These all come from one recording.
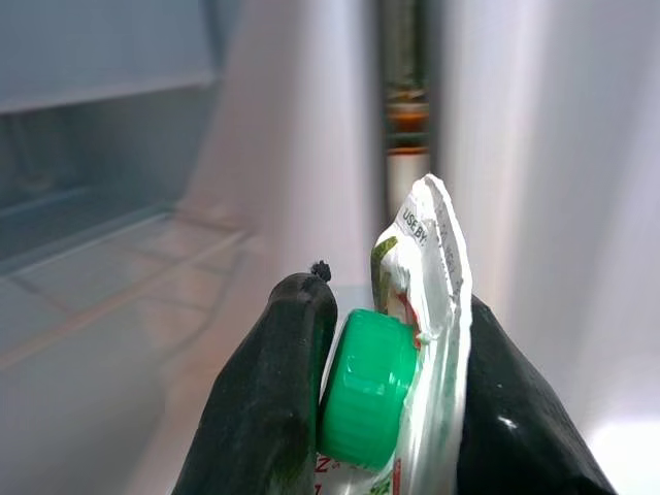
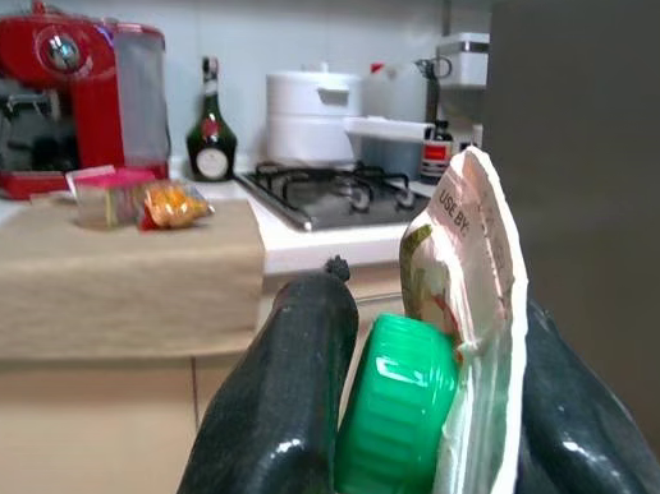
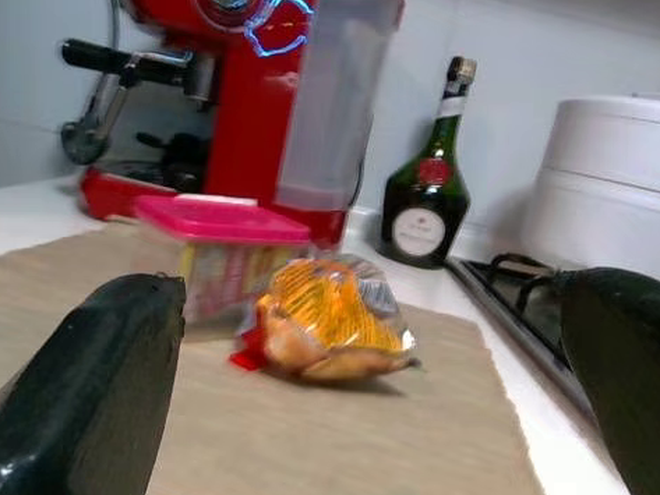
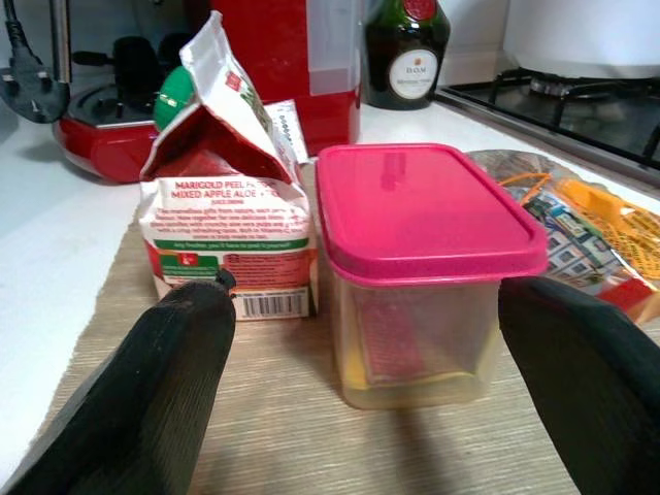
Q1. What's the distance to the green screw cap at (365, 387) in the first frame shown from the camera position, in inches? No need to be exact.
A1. The green screw cap at (365, 387) in the first frame shown has a depth from the camera of 3 inches.

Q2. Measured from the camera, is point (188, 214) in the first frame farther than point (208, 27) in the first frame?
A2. yep

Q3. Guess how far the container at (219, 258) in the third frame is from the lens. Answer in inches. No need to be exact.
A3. The container at (219, 258) in the third frame sits 11 inches from the camera.

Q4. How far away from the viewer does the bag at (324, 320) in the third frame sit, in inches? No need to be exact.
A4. The distance from the camera to the bag at (324, 320) in the third frame is 11 inches.

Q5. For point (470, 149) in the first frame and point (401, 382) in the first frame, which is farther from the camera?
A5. Of point (470, 149) in the first frame and point (401, 382) in the first frame, the more remote from the camera is point (470, 149) in the first frame.

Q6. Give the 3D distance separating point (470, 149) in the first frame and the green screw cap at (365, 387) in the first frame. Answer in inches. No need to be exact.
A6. Measured point to point, point (470, 149) in the first frame and the green screw cap at (365, 387) in the first frame are 6 inches apart.

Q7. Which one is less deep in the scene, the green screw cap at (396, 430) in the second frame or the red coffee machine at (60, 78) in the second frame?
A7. When the green screw cap at (396, 430) in the second frame and the red coffee machine at (60, 78) in the second frame are compared by distance to the camera, the closer is the green screw cap.

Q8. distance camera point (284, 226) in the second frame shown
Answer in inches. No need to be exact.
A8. Point (284, 226) in the second frame shown is at a depth of 29 inches.

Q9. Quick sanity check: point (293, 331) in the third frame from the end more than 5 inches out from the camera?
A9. nope

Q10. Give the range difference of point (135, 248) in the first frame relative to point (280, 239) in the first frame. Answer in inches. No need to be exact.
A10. From the viewpoint, point (135, 248) in the first frame is farther than point (280, 239) in the first frame by approximately 2 inches.

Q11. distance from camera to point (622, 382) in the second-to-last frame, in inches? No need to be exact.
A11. The range from the camera to point (622, 382) in the second-to-last frame is 3 inches.

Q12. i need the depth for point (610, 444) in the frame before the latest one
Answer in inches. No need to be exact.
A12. From the look of it, point (610, 444) in the frame before the latest one is 3 inches from the camera.

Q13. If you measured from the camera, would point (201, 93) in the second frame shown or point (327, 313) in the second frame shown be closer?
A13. Checking point (201, 93) in the second frame shown against point (327, 313) in the second frame shown, the one with less depth is point (327, 313) in the second frame shown.

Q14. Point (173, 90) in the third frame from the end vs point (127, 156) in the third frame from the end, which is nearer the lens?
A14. Depth-wise, of point (173, 90) in the third frame from the end and point (127, 156) in the third frame from the end, the nearer is point (127, 156) in the third frame from the end.

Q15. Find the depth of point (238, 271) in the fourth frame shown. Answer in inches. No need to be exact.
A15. Point (238, 271) in the fourth frame shown is at a depth of 6 inches.

